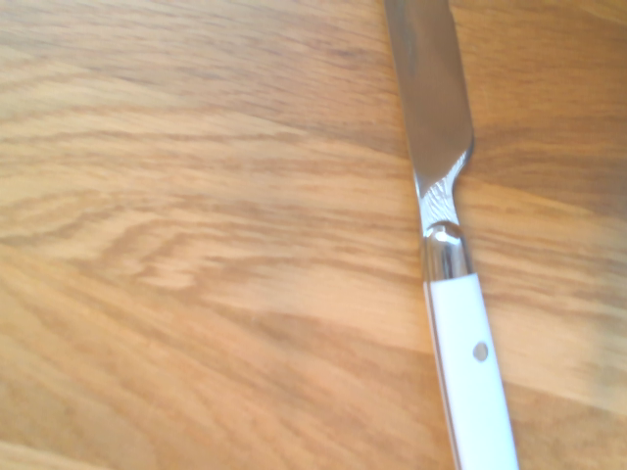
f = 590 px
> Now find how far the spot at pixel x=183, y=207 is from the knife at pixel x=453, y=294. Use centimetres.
~7.7 centimetres
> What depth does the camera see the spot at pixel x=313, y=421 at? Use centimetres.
It's about 16.6 centimetres away.
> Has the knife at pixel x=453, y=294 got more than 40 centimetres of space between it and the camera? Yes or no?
No
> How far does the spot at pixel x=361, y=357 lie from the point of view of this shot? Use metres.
I'd estimate 0.166 metres.
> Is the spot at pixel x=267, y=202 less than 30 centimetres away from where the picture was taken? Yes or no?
Yes
